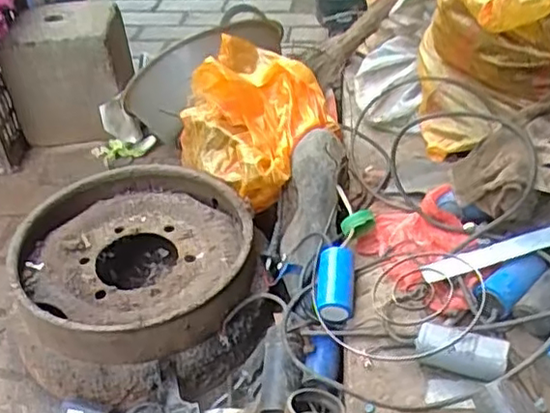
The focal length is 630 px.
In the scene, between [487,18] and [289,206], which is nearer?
[487,18]

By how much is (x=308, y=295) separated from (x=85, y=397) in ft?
1.260

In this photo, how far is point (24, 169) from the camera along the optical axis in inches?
67.04

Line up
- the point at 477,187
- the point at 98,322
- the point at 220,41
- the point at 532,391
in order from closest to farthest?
1. the point at 532,391
2. the point at 477,187
3. the point at 98,322
4. the point at 220,41

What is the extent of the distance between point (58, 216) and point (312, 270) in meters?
0.507

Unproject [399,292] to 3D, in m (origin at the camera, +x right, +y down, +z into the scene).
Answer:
(0.172, 0.119, 0.868)

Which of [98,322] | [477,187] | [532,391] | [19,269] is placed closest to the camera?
[532,391]

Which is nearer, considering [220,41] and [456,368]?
[456,368]

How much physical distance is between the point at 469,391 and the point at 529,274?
19.5 centimetres

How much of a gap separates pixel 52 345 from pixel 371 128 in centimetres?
68.8

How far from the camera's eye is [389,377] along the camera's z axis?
2.574 ft

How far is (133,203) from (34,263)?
0.220 meters

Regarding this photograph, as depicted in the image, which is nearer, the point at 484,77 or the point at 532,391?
the point at 532,391

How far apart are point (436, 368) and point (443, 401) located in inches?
2.00

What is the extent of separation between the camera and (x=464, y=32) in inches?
38.38

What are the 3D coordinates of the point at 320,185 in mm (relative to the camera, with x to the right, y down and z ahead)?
(73, -34, 1009)

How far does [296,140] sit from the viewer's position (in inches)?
43.41

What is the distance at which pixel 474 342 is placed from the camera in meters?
0.742

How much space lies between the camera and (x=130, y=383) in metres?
0.941

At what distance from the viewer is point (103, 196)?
4.099ft

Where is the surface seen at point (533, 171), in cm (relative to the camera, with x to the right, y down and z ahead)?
(33.8, -4.5, 83.1)

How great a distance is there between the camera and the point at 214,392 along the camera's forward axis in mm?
993

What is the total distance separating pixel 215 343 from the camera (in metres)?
0.971
